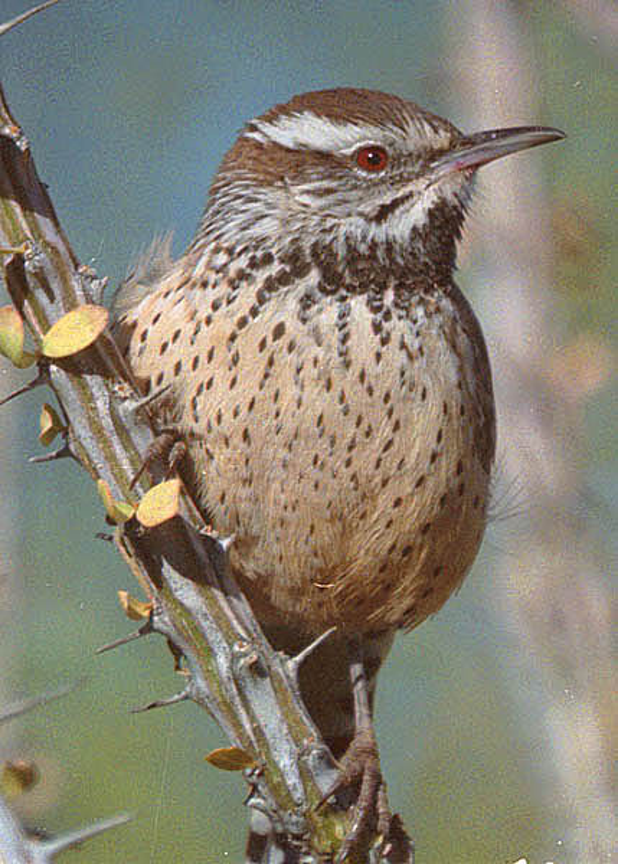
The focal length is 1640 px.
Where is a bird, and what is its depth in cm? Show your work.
Location: (329, 382)
Endpoints: (323, 94), (352, 843)
Size in the image = √((352 − 323)² + (843 − 94)²) = 750 px
True size ≈ 12.3 cm
Distance = focal length × true size / size in the image = 1640 × 12.3 / 750 = 26.9 cm
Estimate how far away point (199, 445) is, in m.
0.266
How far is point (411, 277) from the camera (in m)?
0.271
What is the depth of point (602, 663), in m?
0.319
